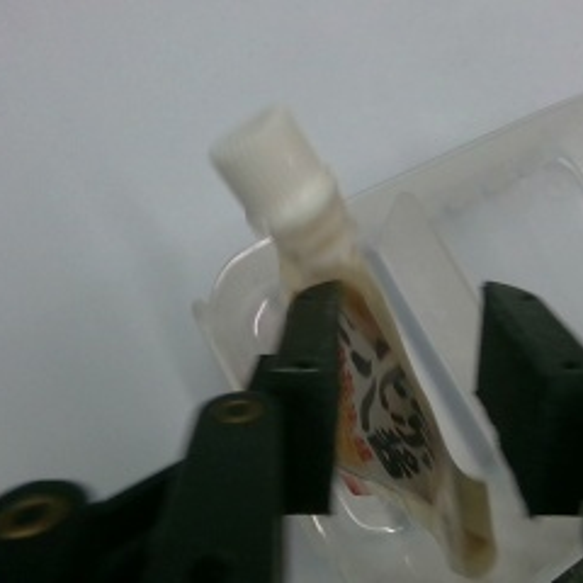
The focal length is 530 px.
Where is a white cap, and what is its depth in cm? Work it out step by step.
Position in the image: (275, 176)
Edge pixels: (238, 198), (310, 149)
Size in the image = √((310 − 238)² + (198 − 149)²) = 87 px
Real size ≈ 1.5 cm
Distance from the camera = focal length × real size ÷ size in the image = 530 × 1.5 ÷ 87 = 9.1 cm
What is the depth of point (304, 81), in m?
0.28
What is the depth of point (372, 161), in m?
0.28
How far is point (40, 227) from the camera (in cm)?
24.1
